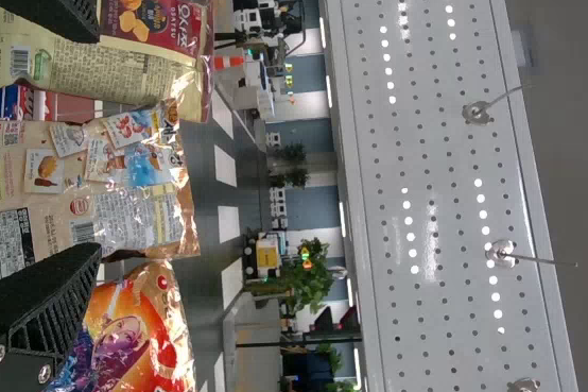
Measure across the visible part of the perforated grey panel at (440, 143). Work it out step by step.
True span: about 19.1 cm
Edge pixels: (341, 155), (530, 133)
Apparent span = sqrt((530 - 341)^2 + (155 - 133)^2) = 190 px
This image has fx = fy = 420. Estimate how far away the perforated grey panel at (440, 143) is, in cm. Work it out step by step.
Distance = focal length * true span / apparent span = 420 * 19.1 / 190 = 42.2 cm
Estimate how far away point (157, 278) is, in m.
0.43
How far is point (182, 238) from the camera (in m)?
0.42
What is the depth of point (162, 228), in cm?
40.8
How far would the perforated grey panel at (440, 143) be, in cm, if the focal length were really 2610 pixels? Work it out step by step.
Distance = focal length * true span / apparent span = 2610 * 19.1 / 190 = 262.4 cm
